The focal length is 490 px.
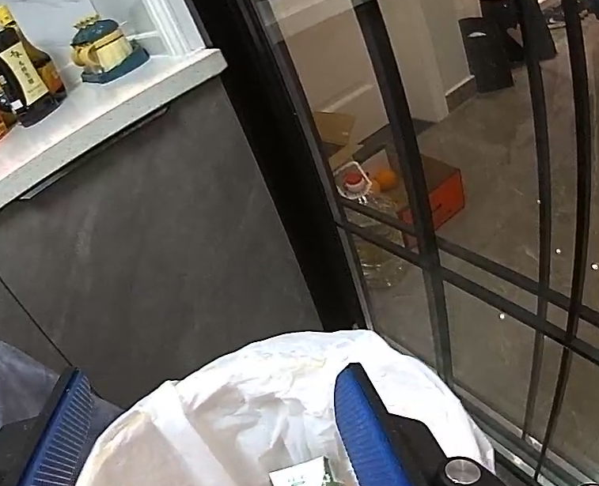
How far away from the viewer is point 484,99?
1.617 ft

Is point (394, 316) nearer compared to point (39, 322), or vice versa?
point (39, 322)

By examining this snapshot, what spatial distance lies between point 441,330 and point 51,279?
0.70 meters

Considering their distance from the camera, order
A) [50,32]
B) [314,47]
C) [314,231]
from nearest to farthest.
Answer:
[314,47] → [314,231] → [50,32]

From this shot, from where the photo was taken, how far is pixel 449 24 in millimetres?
465

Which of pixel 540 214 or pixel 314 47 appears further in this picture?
pixel 314 47

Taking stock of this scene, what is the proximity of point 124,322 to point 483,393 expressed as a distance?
2.284 ft

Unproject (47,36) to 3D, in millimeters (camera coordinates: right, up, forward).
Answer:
(-644, 560, 1093)

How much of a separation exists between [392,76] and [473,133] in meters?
0.13

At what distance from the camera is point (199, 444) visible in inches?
12.46

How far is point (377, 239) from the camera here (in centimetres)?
86.8

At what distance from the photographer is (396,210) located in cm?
76.9

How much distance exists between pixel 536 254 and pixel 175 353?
711 mm

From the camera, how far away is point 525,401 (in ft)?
2.44

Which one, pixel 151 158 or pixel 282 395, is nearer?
pixel 282 395

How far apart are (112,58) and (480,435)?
0.98 metres

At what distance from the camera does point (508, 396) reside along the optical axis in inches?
30.88

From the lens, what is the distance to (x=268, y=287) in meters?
1.05

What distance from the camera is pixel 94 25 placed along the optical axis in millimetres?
916

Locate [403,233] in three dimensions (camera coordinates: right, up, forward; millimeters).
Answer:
(170, 16, 786)

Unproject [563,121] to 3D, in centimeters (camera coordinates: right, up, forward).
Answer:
(26.3, 11.7, 42.1)

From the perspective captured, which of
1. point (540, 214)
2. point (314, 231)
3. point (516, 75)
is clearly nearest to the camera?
point (516, 75)

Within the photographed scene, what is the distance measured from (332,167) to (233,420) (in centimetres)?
59.7
